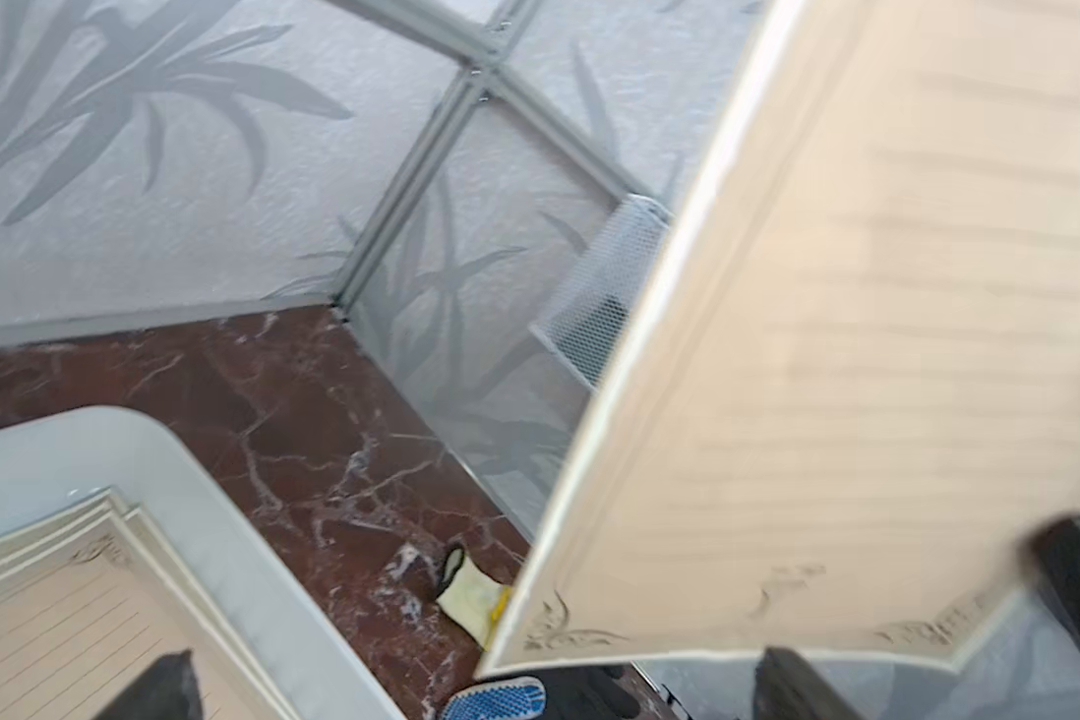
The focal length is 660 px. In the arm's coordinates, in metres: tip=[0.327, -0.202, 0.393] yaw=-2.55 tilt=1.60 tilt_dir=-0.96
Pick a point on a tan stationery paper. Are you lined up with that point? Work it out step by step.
Tan stationery paper: pixel (1060, 176)
Where the gripper would land if lowered straight down: below the image
Error right in the image ≈ 0.071 m
Error up in the image ≈ 0.066 m
Image right, in the arm's axes = (cos(yaw), sin(yaw)) = (cos(-2.55), sin(-2.55)) = (-0.830, -0.558)
Image up, in the arm's axes = (-sin(yaw), cos(yaw)) = (0.558, -0.830)
Move = error right · image right + error up · image up = 0.071 · (-0.830, -0.558) + 0.066 · (0.558, -0.830) = (-0.022, -0.094) m
Target = tip + move = (0.327, -0.202) + (-0.022, -0.094) = (0.305, -0.296) m
Distance to move = √((-0.022)² + (-0.094)²) = 0.097 m
Lined up (within 0.02 m)? 0.097 ≥ 0.02, so no
